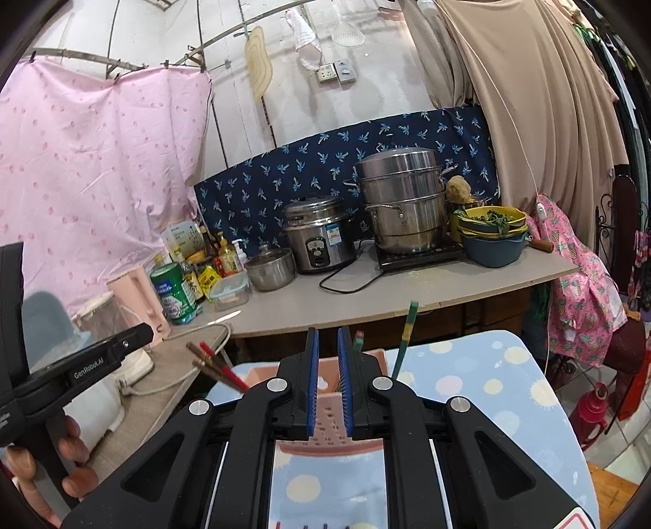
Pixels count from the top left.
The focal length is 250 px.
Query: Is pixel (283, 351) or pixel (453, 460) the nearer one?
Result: pixel (453, 460)
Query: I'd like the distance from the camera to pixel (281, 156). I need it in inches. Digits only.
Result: 40.5
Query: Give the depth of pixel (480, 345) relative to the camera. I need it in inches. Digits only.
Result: 16.7
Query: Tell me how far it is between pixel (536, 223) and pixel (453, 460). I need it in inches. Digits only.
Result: 44.3
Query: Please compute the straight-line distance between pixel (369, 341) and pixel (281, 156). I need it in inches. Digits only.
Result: 33.5
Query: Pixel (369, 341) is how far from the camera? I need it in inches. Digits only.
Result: 28.6
